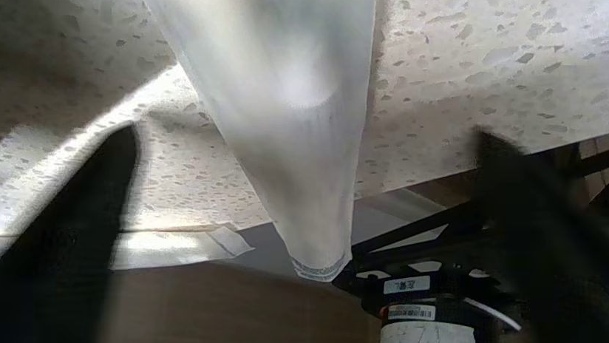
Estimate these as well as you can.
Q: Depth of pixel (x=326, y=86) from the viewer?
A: roughly 9.4 centimetres
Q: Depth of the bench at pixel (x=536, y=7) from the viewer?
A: roughly 8.7 centimetres
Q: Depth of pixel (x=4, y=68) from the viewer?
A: roughly 10.7 centimetres
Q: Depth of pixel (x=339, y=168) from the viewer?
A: roughly 12.4 centimetres
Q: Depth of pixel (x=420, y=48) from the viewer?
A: roughly 9.8 centimetres
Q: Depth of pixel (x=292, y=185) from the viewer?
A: roughly 12.6 centimetres
